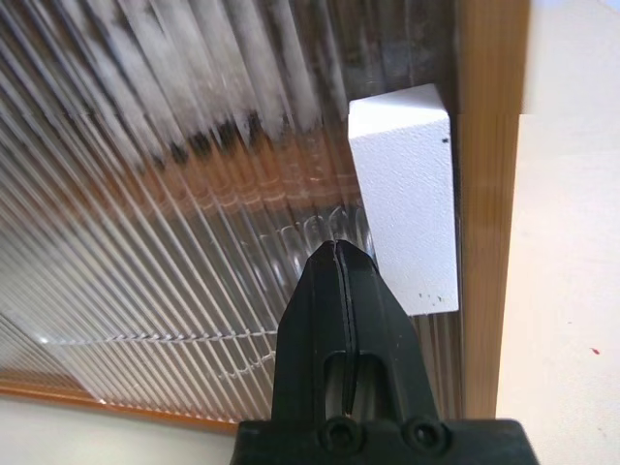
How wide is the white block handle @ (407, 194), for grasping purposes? roughly 1.9 cm
